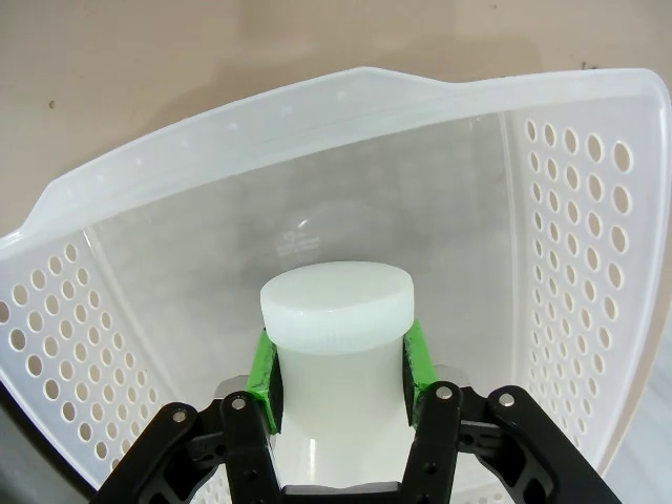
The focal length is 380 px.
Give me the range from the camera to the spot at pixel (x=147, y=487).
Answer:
Around 7.1 cm
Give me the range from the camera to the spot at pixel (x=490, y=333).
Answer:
Around 17.5 cm
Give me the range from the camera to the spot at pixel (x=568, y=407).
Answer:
Around 13.5 cm
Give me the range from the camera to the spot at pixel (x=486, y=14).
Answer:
Around 11.3 cm
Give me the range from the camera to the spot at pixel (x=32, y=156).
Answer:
Around 13.0 cm
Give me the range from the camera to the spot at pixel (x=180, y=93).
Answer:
Around 12.5 cm
